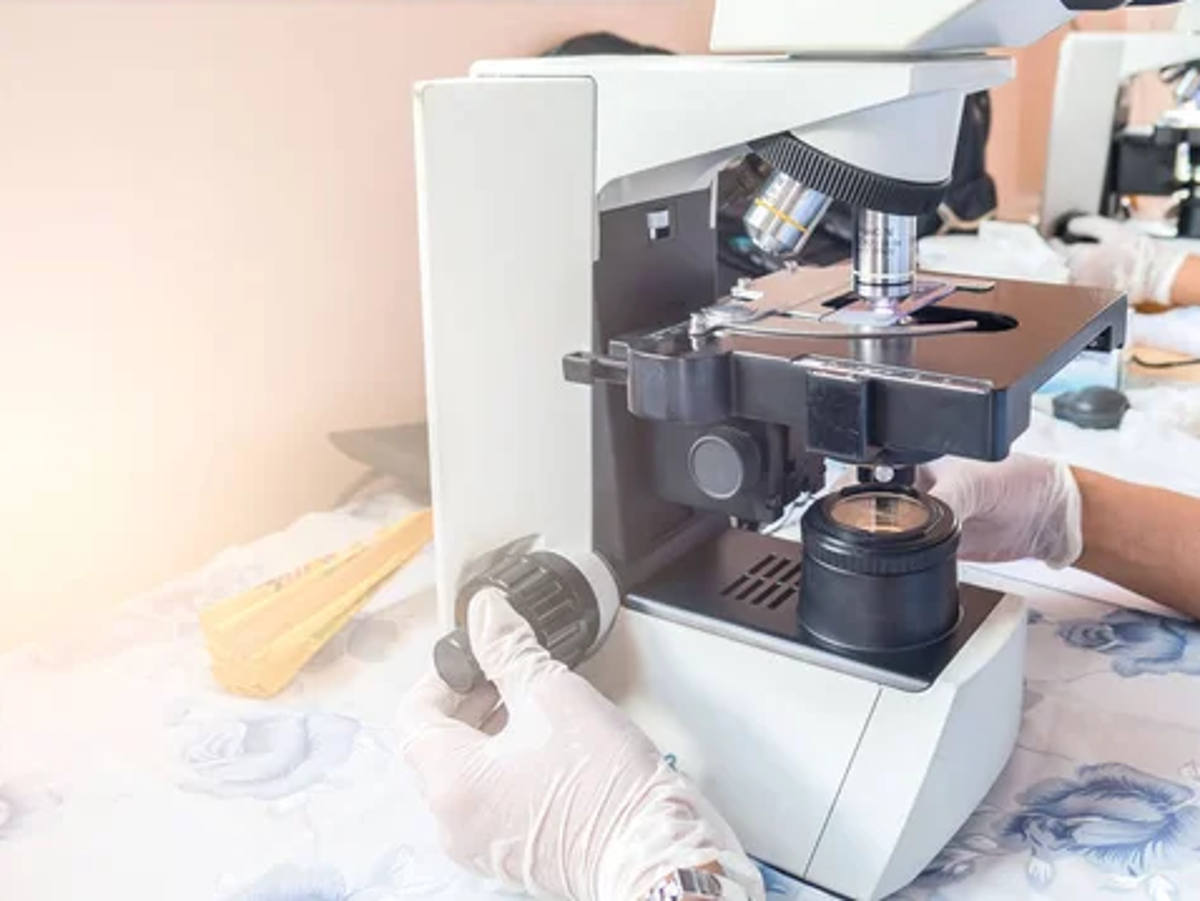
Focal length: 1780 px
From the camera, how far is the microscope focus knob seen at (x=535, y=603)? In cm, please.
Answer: 61.0 centimetres
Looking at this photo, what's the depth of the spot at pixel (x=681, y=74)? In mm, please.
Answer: 595 millimetres
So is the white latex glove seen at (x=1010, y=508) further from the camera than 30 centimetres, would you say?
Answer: yes
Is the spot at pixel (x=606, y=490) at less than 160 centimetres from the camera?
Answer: yes
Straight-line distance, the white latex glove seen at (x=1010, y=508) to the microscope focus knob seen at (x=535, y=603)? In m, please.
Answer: 0.216 metres
